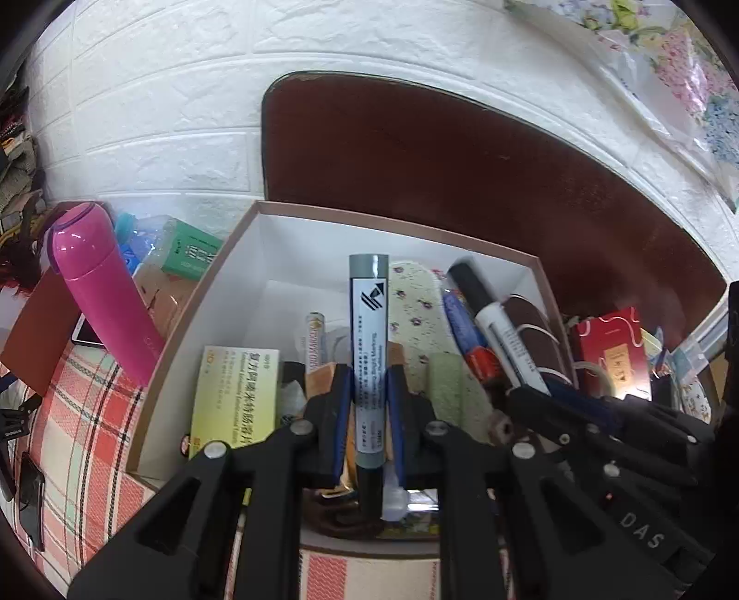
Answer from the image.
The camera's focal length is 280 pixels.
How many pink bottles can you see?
There is one pink bottle.
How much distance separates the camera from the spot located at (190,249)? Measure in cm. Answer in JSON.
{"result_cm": 26.2}
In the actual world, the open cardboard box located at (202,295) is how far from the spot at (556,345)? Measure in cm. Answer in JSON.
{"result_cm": 29.0}
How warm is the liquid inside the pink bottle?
I can't tell the temperature of anything inside the bottle from a photo.
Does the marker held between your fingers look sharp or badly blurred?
Fairly sharp
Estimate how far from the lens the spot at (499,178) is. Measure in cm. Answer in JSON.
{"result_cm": 22.3}
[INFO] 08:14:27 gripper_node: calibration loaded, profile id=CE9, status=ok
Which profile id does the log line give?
CE9
